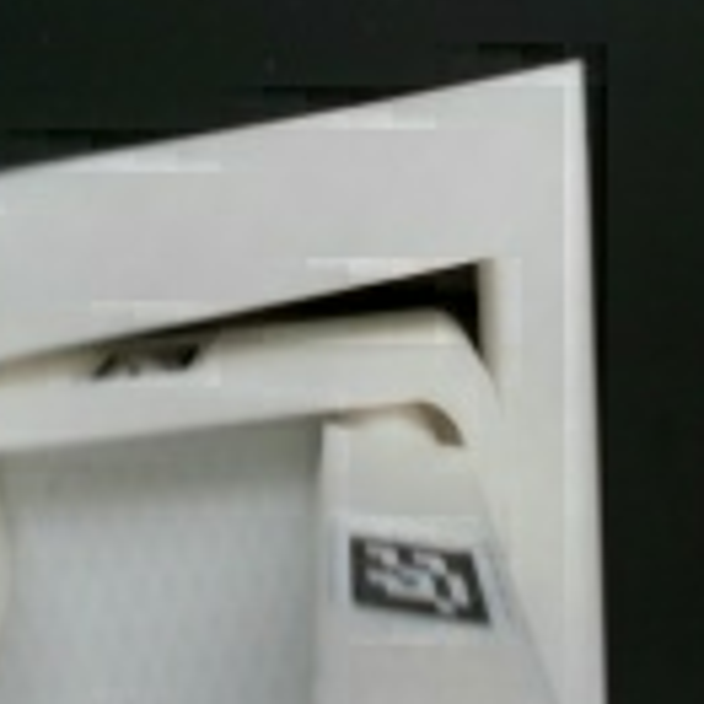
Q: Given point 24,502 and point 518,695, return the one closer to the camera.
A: Point 518,695.
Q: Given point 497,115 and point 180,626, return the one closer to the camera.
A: Point 497,115.
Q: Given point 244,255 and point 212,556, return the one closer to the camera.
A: Point 244,255.
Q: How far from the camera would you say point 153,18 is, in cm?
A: About 19.8 centimeters.
